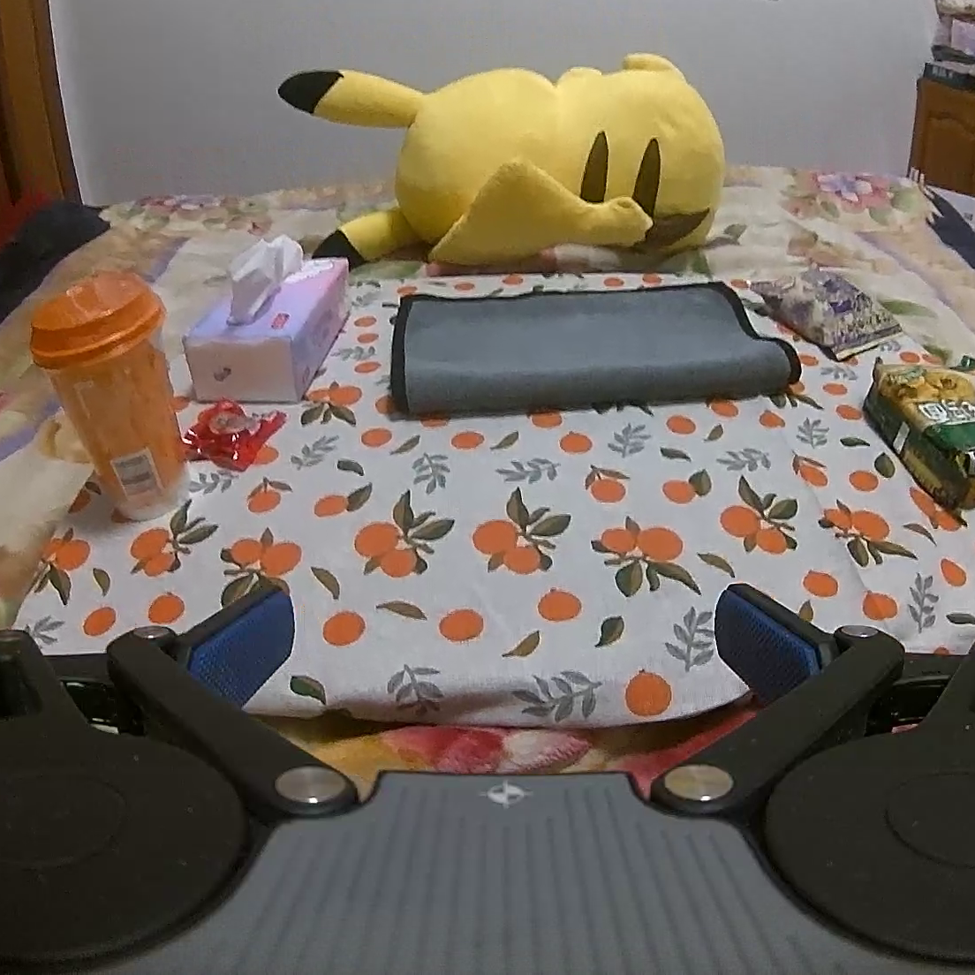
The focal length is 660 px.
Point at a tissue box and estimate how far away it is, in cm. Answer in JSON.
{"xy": [269, 359], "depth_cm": 44.5}
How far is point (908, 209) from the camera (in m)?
0.92
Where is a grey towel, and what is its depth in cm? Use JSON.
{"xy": [671, 343], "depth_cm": 50.1}
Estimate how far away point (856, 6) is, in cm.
139.4
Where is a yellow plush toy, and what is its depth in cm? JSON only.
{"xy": [514, 163], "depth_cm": 59.2}
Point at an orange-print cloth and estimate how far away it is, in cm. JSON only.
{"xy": [529, 570], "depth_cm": 33.3}
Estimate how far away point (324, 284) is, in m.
0.51
